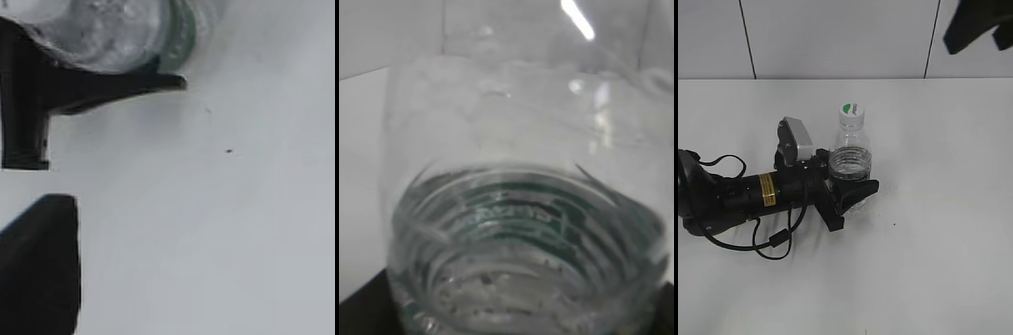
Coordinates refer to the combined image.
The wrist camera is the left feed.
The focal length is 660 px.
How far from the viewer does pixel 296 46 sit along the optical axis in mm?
380

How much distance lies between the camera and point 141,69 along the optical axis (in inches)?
13.25

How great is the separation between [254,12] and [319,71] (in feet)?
0.172

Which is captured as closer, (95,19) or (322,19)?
(95,19)

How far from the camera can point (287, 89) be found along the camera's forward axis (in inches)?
15.13

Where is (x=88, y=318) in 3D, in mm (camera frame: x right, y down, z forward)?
(-48, 93, 435)

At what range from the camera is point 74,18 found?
28.0cm

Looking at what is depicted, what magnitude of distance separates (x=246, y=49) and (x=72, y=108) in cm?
10.8

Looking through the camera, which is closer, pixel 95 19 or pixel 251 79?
pixel 95 19

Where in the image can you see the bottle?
[113,12]

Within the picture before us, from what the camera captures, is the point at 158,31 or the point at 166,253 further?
the point at 166,253

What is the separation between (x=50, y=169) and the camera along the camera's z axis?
1.429ft

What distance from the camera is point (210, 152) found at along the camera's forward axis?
0.402 meters

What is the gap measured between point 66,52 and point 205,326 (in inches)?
7.74

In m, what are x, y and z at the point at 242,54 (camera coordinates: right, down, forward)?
(0.044, -0.067, 0.391)

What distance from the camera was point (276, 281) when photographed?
396 mm

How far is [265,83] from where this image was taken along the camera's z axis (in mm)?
388

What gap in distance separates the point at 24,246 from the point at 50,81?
10.33 inches
